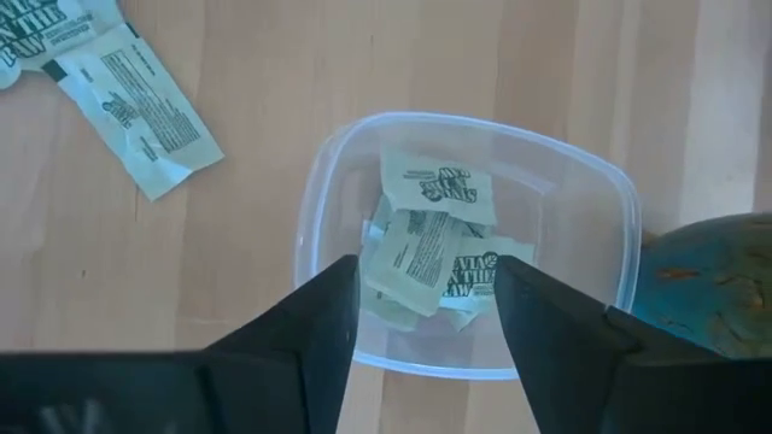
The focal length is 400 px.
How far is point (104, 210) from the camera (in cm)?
15.2
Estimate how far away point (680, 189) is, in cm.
24.9
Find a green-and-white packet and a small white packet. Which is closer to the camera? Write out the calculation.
Green-and-white packet: at (411, 264), depth ≈ 17.5 cm
Small white packet: at (111, 74), depth ≈ 14.9 cm
Comparison: 14.9 < 17.5
Closer: small white packet
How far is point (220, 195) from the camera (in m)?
0.165
